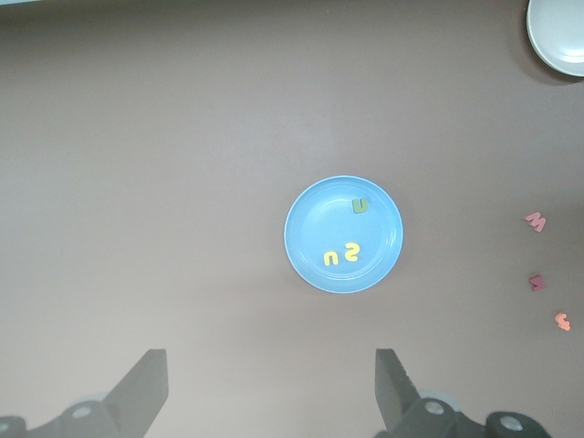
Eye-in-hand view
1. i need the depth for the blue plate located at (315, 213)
Somewhere near 23.7 in.
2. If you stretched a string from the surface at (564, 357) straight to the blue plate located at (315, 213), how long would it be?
20.6 in
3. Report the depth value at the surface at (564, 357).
I'd estimate 25.0 in.
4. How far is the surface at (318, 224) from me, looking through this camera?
The depth is 23.7 in.
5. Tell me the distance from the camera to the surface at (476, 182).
That's 23.9 in.
